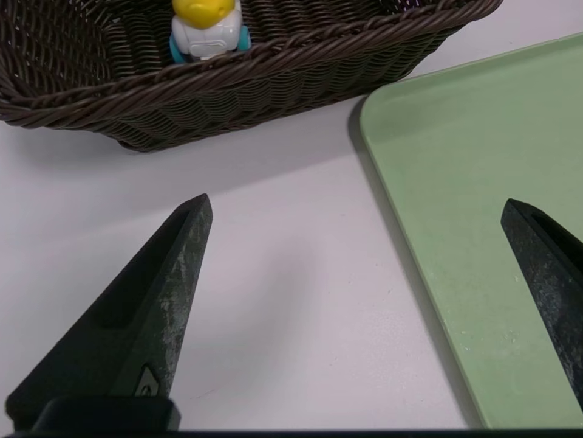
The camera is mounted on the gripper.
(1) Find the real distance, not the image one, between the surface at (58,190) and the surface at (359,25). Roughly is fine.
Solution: Just about 24 centimeters.
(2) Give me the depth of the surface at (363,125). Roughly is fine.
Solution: 28 centimeters or so.
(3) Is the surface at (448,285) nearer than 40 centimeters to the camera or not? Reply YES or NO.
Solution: YES.
